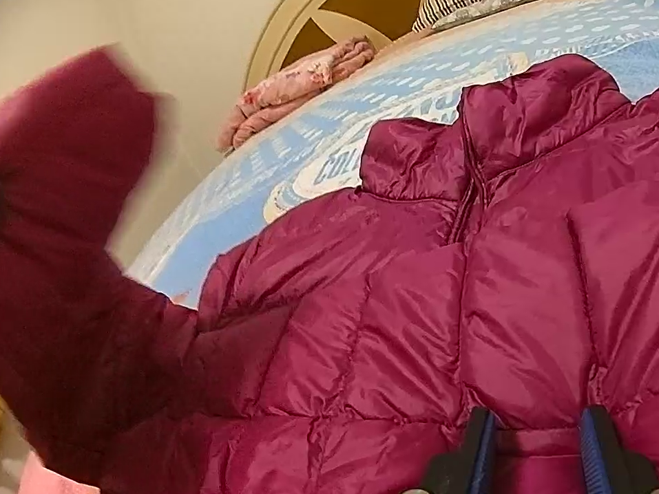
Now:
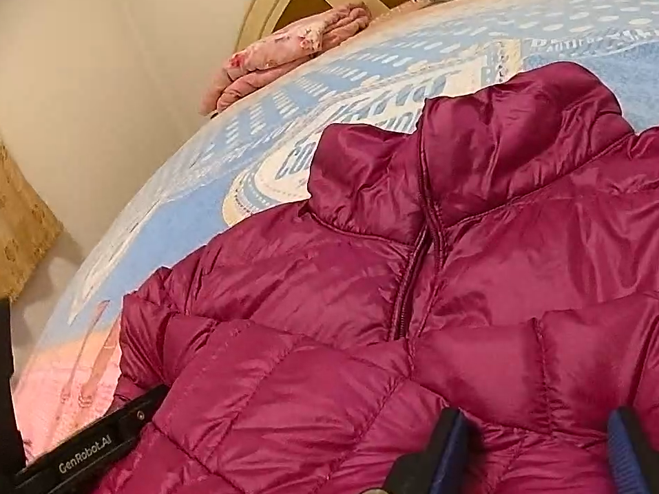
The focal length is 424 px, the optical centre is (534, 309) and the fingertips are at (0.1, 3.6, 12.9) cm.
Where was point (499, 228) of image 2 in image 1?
[530, 175]
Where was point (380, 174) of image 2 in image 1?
[428, 154]
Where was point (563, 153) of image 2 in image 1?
[576, 120]
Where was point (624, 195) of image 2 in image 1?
[626, 140]
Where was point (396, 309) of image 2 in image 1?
[451, 243]
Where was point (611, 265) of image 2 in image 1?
[622, 182]
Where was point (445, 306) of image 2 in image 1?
[493, 237]
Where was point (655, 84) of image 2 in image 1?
[646, 73]
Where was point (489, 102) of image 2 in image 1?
[513, 87]
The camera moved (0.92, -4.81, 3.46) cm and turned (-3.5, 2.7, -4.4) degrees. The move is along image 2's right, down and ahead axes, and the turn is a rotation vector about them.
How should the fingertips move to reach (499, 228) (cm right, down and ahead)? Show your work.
Same point in image 1: (530, 175)
Lens distortion: small
With the camera's turn undone = (530, 175) rotated by (3.5, -2.7, 4.4) degrees = (521, 145)
Disparity in y = 145 - 228 = -83 px
Pixels from centre = 145 - 309 = -164 px
Depth = (focal length * move down - pixels from centre * move ahead) / disparity = (424 * (-4.81) - (-164) * 3.46) / (-83) = (-2039.44 - (-567.44)) / (-83) = -1472 / (-83) = 17.7 cm
Right of the camera = (x - centre x) * depth / focal length = (499 - 534) * 17.7 / 424 = -1.5 cm
Down from the camera = (y - centre y) * depth / focal length = (228 - 309) * 17.7 / 424 = -3.4 cm
From the fingertips = (right, down, depth) - fingertips = (-1.5, -3.4, 17.7) - (0.1, 3.6, 12.9) = (-1.6, -7.0, 4.8) cm
Between the fingers? no
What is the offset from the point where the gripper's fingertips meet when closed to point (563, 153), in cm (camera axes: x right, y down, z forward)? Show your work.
Same point in image 1: (576, 120)
Lens distortion: too large to triangulate
Depth by eye ≈ 18.2 cm
Right of the camera ≈ 1.3 cm
Down from the camera ≈ -7.0 cm
From the fingertips = (right, down, depth) - fingertips = (1.3, -7.0, 18.2) - (0.1, 3.6, 12.9) = (1.2, -10.6, 5.3) cm
Between the fingers? no
